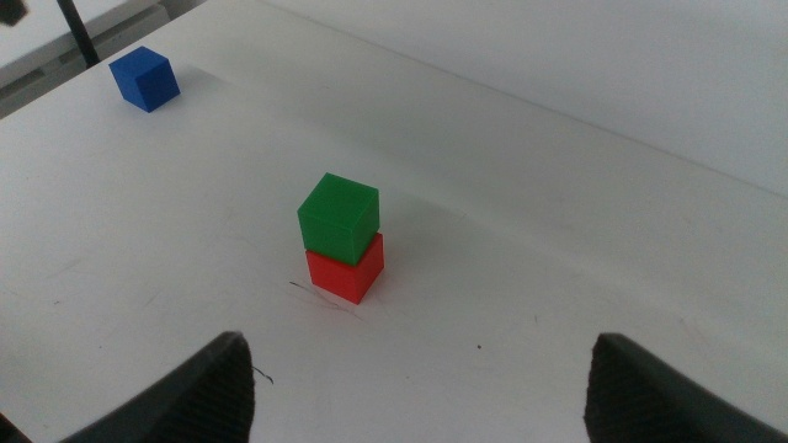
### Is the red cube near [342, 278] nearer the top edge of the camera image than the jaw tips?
Yes.

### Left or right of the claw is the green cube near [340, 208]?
Should be left.

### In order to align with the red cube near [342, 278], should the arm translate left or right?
Left, as far as I can tell.

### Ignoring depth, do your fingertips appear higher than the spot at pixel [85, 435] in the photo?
Yes.

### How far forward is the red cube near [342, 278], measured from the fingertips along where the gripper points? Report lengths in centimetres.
34.5 centimetres forward.

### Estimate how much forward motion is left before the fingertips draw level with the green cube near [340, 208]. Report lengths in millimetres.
326 millimetres along the approach axis.

